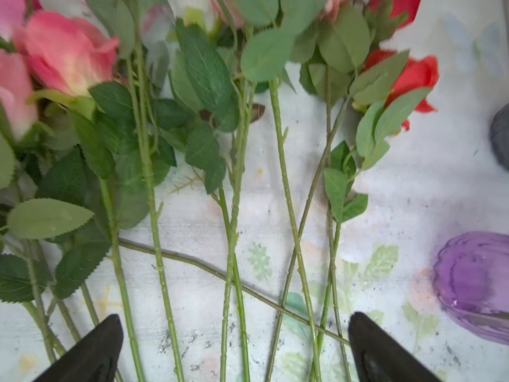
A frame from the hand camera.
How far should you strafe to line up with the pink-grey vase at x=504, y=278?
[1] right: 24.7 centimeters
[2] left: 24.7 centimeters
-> 1
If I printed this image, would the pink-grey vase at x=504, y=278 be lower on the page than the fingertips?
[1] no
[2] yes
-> 1
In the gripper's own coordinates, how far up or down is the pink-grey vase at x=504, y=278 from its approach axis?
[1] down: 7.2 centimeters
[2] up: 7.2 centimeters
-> 1
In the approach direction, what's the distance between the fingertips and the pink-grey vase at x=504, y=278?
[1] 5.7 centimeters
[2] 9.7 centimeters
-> 2
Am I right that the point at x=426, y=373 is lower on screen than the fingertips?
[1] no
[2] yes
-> 2
